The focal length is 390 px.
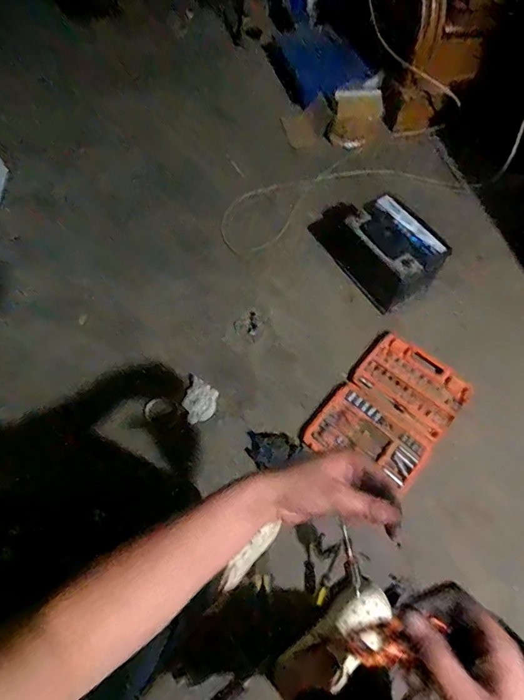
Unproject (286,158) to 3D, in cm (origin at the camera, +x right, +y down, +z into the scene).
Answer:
(10.4, -82.4, 168.9)

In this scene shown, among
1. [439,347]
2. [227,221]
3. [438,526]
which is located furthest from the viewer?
[227,221]

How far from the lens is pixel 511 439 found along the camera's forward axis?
1.01 m

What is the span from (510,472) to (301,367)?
1.909 ft

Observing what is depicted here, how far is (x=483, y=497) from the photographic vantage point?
0.97 metres

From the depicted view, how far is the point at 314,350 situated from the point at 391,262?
0.32m

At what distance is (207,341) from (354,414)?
0.44 metres

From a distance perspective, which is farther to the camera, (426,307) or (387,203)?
(426,307)

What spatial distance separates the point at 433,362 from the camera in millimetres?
1016

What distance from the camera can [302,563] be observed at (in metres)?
0.84

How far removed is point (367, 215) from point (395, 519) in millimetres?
885

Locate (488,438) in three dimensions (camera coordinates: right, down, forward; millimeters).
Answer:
(597, 234, 1034)

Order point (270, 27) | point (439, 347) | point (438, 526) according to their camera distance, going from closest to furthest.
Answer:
point (438, 526), point (439, 347), point (270, 27)

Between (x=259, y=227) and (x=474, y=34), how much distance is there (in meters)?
0.87

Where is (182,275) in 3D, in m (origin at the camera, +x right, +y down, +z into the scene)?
(-0.236, -0.221, 1.159)

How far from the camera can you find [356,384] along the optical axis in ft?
3.24

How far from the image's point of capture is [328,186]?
4.234 ft

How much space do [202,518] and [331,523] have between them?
0.59m

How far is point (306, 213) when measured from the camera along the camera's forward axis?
1.28m

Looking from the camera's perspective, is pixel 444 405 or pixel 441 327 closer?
pixel 444 405

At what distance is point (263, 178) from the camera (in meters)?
1.72

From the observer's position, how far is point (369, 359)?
1027 millimetres

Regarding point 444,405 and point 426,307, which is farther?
point 426,307
